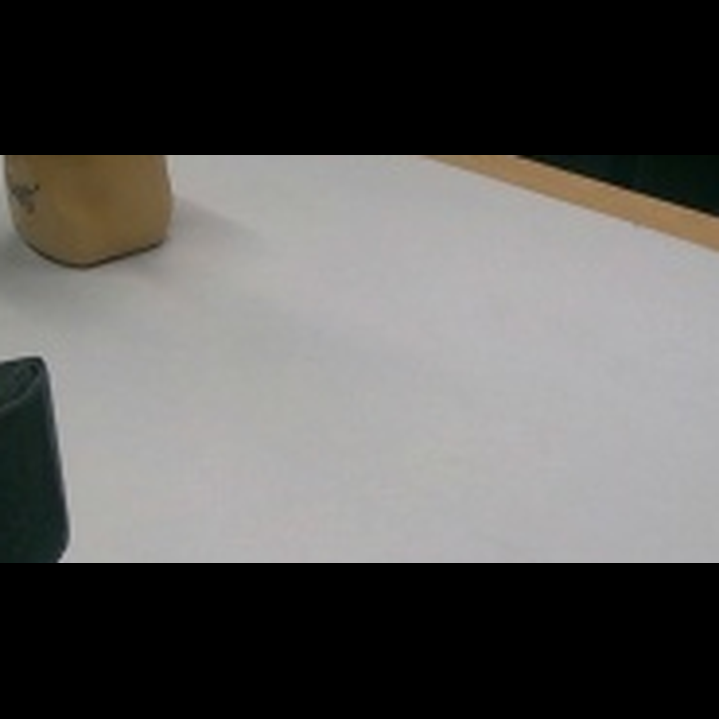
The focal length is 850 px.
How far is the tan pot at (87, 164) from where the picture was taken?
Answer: about 384 millimetres
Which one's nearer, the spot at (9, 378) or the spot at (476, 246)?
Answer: the spot at (9, 378)
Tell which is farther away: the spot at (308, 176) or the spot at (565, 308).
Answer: the spot at (308, 176)
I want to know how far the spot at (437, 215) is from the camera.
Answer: about 474 millimetres
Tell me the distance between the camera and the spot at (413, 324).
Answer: about 366 millimetres
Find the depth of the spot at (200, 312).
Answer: about 373 millimetres
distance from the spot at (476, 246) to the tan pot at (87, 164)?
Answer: about 193 millimetres
